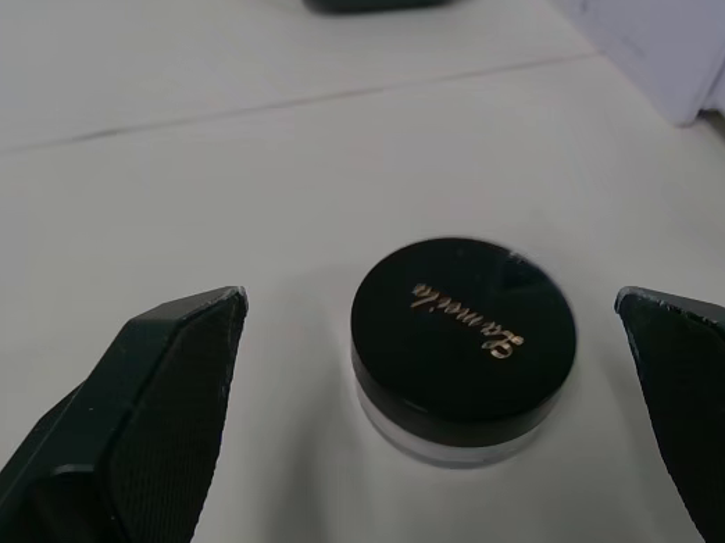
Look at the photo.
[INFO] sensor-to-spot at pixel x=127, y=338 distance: 0.07 metres.
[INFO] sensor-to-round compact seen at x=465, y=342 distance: 0.12 metres.
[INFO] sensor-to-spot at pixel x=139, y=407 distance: 0.06 metres.
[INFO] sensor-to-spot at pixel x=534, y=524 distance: 0.12 metres.
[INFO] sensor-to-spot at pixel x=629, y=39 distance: 0.24 metres.
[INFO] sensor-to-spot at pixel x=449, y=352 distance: 0.12 metres.
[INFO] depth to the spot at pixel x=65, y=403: 0.07 metres.
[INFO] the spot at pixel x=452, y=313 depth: 0.13 metres.
